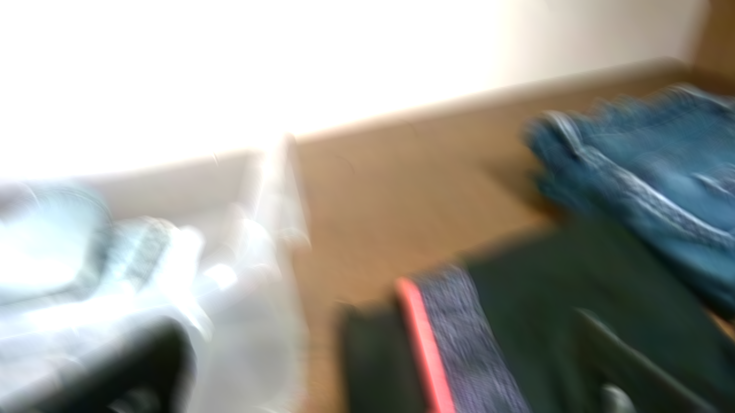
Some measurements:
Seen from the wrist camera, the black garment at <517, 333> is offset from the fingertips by 8.9 centimeters right.
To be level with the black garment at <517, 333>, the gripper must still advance 9.5 centimeters.
